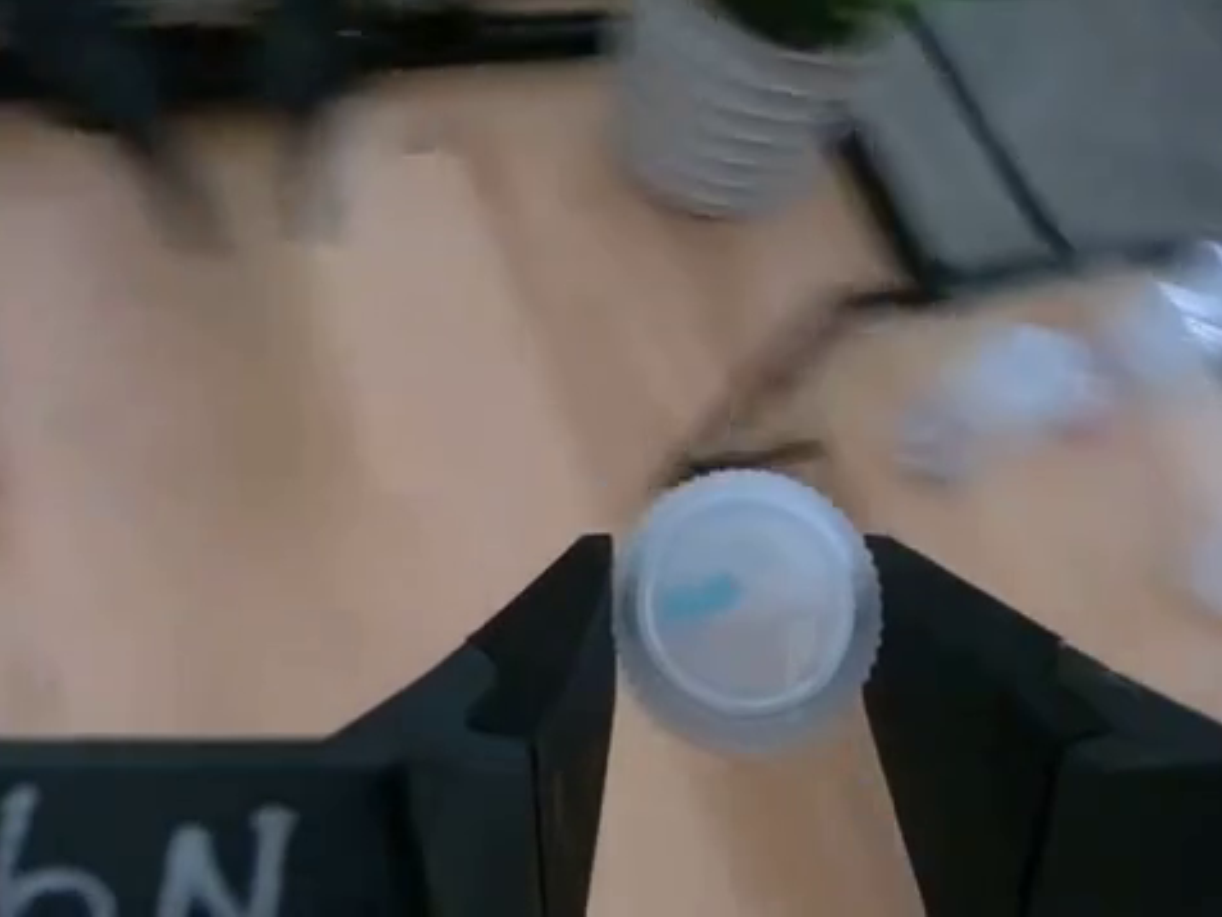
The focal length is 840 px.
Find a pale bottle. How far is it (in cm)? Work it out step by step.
Location: (744, 610)
Edges: (746, 470), (746, 749)
Size in pixels = 749 - 470 = 279 px
Physical size ≈ 3.3 cm
Depth = focal length · physical size / size in pixels = 840 · 3.3 / 279 = 9.9 cm
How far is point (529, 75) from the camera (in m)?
0.515
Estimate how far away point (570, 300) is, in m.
0.459
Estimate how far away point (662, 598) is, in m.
0.098
